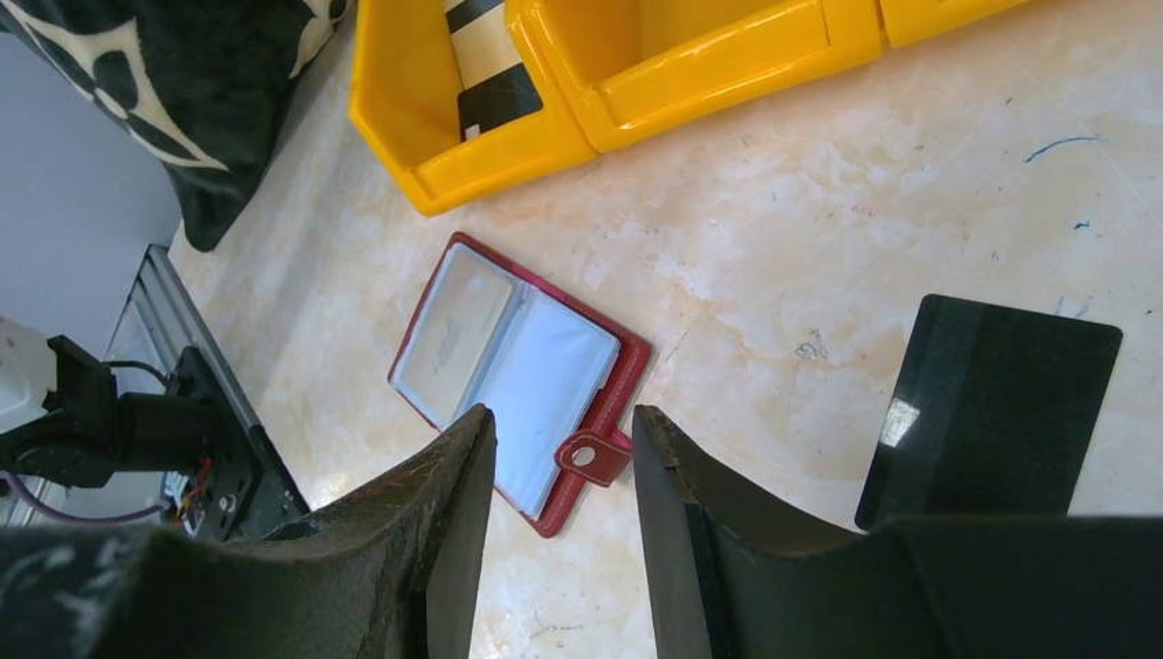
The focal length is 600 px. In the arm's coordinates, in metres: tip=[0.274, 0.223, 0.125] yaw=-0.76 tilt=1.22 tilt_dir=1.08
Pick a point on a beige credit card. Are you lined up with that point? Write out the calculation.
Beige credit card: pixel (473, 287)
Spot straight below the gripper: (733, 444)
Offset right in the picture ≈ -0.138 m
Offset up in the picture ≈ 0.091 m
Picture right, in the arm's axes = (cos(yaw), sin(yaw)) = (cos(-0.76), sin(-0.76)) = (0.725, -0.689)
Picture up, in the arm's axes = (-sin(yaw), cos(yaw)) = (0.689, 0.725)
Move = offset right * picture right + offset up * picture up = -0.138 * (0.725, -0.689) + 0.091 * (0.689, 0.725) = (-0.037, 0.161) m
Goal = tip + move = (0.274, 0.223) + (-0.037, 0.161) = (0.237, 0.384) m
Length of the move = sqrt((-0.037)^2 + 0.161^2) = 0.165 m
Lined up (within 0.02 m)? 0.165 >= 0.02, so no
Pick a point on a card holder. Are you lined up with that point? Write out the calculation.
Card holder: pixel (591, 456)
Spot straight below the gripper: (733, 444)
Offset right in the picture ≈ -0.048 m
Offset up in the picture ≈ -0.004 m
Picture right, in the arm's axes = (cos(yaw), sin(yaw)) = (cos(-0.76), sin(-0.76)) = (0.725, -0.689)
Picture up, in the arm's axes = (-sin(yaw), cos(yaw)) = (0.689, 0.725)
Move = offset right * picture right + offset up * picture up = -0.048 * (0.725, -0.689) + (-0.004) * (0.689, 0.725) = (-0.038, 0.030) m
Goal = tip + move = (0.274, 0.223) + (-0.038, 0.030) = (0.236, 0.253) m
Length of the move = sqrt((-0.038)^2 + 0.030^2) = 0.048 m
Lined up (within 0.02 m)? 0.048 >= 0.02, so no
